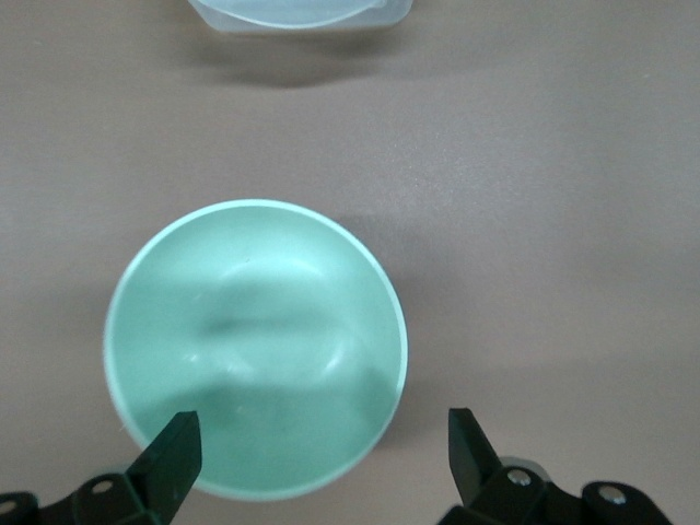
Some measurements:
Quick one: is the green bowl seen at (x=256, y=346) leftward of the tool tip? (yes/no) yes
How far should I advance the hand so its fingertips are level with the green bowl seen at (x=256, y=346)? The gripper's remaining advance to be level with the green bowl seen at (x=256, y=346) is 6.6 cm.
